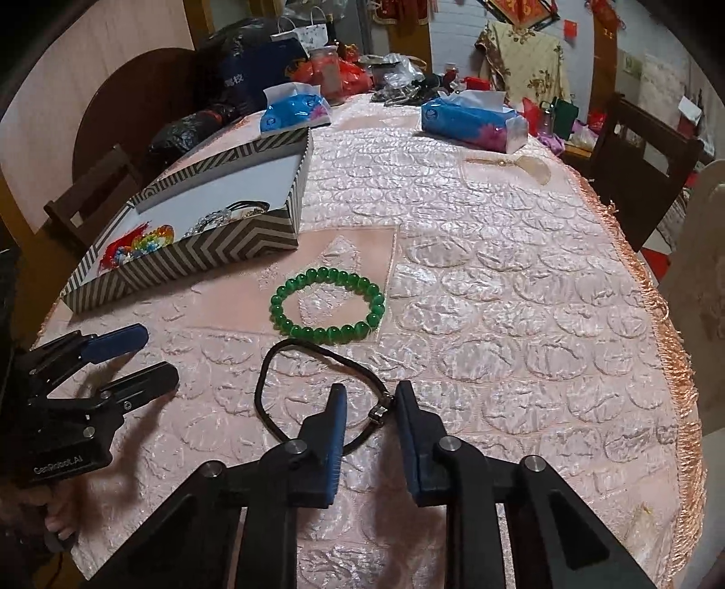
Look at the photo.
| depth at the tablecloth @ (499, 281) (cm) | 16.0 |
| camera depth of the spot at pixel (524, 242) (cm) | 17.8 |
| depth to the spot at pixel (195, 253) (cm) | 18.4 |
| excess range of the spot at pixel (268, 287) relative to the spot at pixel (264, 375) (cm) | 3.8 |
| far object the spot at pixel (543, 164) vs the spot at pixel (251, 306) | spot at pixel (543, 164) |
